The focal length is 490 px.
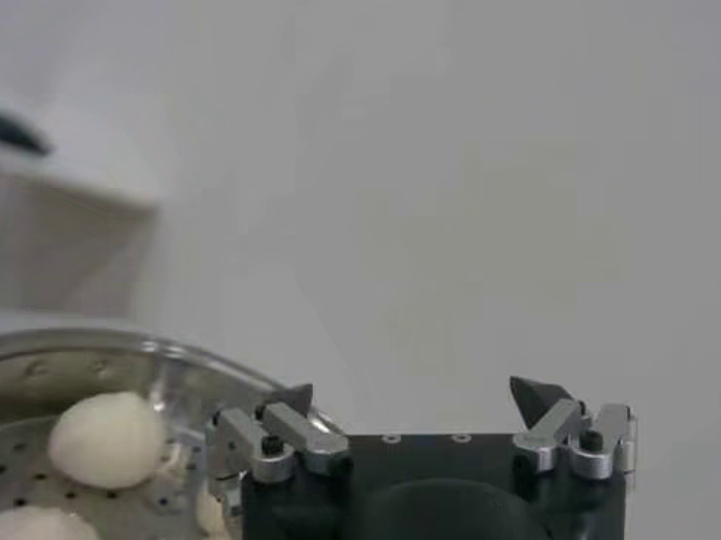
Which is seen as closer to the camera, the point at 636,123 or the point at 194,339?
the point at 636,123

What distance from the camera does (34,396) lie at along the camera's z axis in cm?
36.2

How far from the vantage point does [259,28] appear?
2.716 feet

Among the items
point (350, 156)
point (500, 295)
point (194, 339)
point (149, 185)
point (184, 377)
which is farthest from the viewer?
point (149, 185)

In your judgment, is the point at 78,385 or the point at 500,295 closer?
the point at 78,385

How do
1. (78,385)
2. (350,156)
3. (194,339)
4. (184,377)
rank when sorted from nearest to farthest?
(78,385)
(184,377)
(350,156)
(194,339)

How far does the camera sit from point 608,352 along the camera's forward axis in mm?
481

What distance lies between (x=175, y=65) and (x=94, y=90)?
26.0cm

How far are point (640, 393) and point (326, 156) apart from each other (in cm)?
50.8

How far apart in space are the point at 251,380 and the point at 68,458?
0.471 ft

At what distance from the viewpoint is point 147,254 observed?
911mm

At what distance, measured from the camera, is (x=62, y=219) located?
1.079 m

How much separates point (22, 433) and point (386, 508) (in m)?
0.338

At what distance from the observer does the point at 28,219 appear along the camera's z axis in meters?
1.154

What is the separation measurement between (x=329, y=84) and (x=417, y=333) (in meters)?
0.398

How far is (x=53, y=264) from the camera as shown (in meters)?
1.077

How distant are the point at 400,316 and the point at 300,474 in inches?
18.86

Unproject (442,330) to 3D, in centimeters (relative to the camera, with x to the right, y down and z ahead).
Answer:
(10.1, 7.5, 58.7)

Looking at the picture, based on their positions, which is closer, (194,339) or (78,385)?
(78,385)

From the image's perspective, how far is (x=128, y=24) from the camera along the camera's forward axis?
1.039 meters

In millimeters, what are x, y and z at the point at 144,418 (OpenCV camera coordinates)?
(-163, 113, 375)

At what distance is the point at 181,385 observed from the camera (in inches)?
16.49

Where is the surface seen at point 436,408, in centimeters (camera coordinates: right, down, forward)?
(9.3, 16.8, 57.8)
